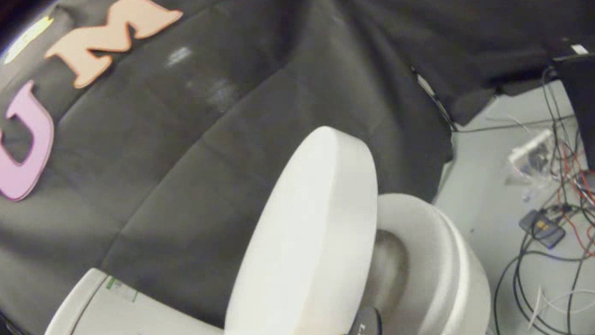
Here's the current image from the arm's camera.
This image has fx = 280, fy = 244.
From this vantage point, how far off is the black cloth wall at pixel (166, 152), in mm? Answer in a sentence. The distance between the lens and the black cloth wall at pixel (166, 152) is 648 mm.
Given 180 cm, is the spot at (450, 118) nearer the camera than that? Yes
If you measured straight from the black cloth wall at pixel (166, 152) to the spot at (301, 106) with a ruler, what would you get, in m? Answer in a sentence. The actual distance between the black cloth wall at pixel (166, 152) and the spot at (301, 106) is close to 0.385 m.
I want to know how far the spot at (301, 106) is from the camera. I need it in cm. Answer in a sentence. The spot at (301, 106) is at a depth of 78.8 cm.
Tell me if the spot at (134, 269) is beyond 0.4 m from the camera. Yes
